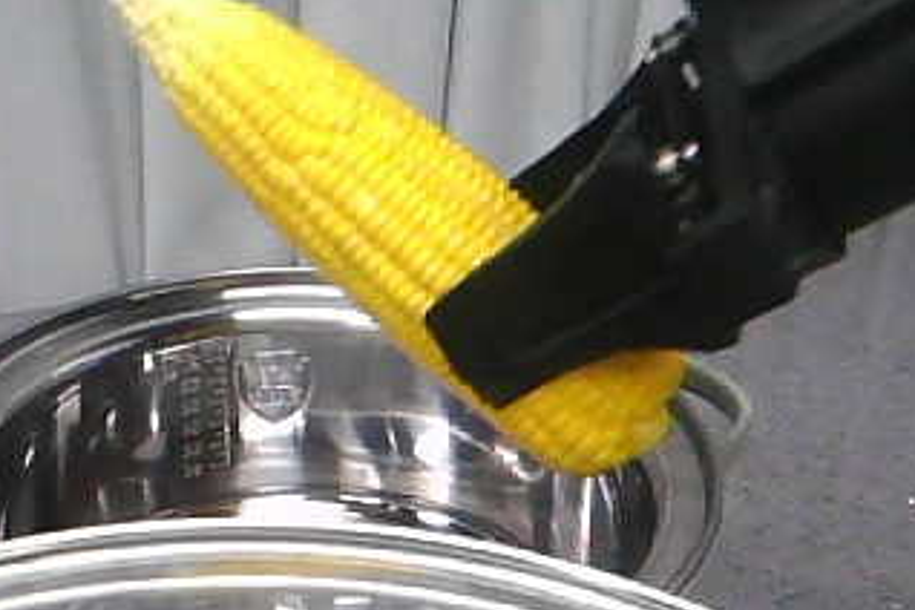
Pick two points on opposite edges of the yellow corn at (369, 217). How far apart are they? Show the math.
Real span ≈ 4.6 cm
Edges: (319, 272), (447, 135)
Span in pixels = sqrt((447 - 319)^2 + (272 - 135)^2) = 187 px
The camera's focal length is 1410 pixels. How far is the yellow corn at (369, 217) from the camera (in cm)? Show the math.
Depth = focal length * real span / span in pixels = 1410 * 4.6 / 187 = 34.7 cm
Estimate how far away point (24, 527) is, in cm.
43.6
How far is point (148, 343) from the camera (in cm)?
48.4
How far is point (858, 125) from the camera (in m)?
0.295
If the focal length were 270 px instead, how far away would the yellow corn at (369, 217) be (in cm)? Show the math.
Depth = focal length * real span / span in pixels = 270 * 4.6 / 187 = 6.6 cm
